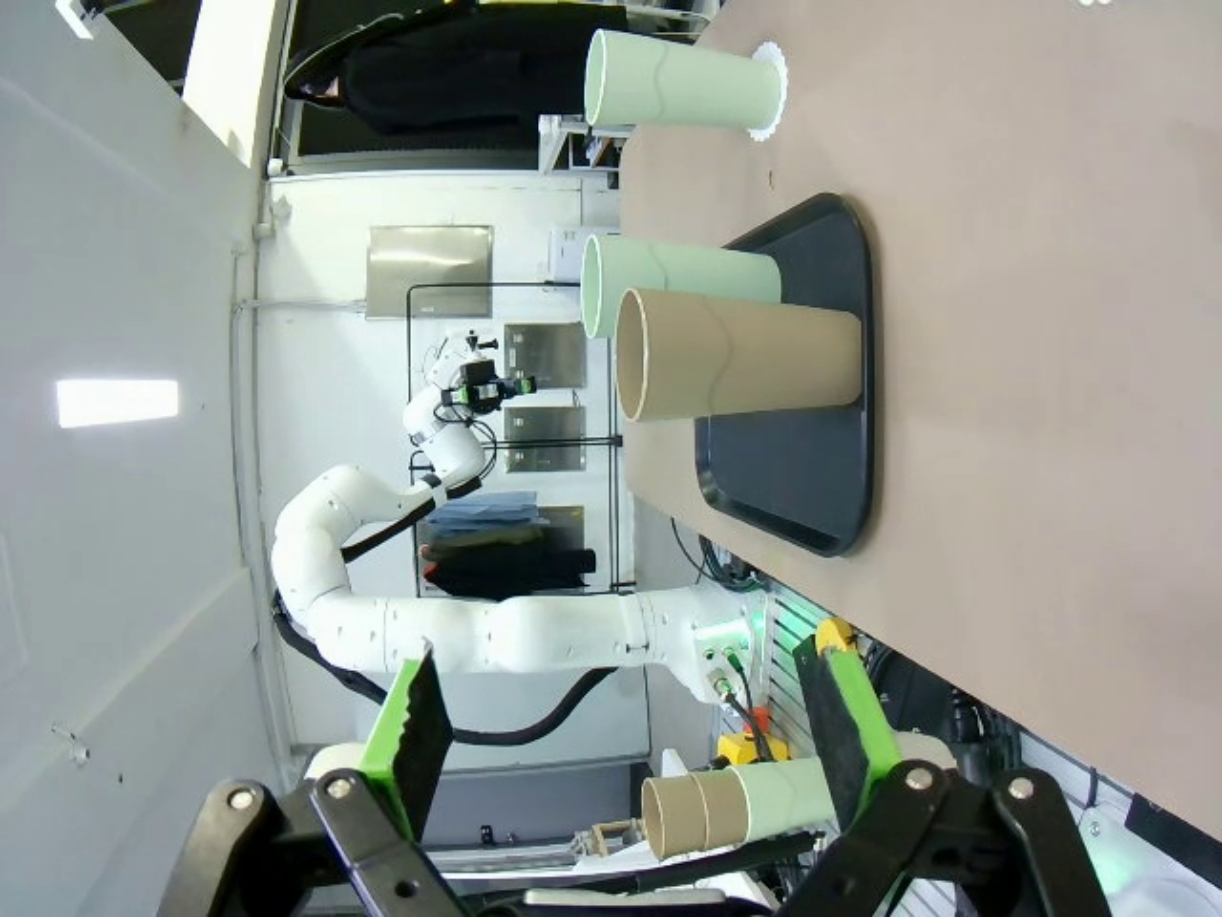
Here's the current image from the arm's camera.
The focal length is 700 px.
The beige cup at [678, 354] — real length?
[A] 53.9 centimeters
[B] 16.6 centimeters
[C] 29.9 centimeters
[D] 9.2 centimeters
B
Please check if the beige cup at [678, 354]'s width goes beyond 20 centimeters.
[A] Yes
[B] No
B
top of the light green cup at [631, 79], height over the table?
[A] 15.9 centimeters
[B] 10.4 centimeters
A
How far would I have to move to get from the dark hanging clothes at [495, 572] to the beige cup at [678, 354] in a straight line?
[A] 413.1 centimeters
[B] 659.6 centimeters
A
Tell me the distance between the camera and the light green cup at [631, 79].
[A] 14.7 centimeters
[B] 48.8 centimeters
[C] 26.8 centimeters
B
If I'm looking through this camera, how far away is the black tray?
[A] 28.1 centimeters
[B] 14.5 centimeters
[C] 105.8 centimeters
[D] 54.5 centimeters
D
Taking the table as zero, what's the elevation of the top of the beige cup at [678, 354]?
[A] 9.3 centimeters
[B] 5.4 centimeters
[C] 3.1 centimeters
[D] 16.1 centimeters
D
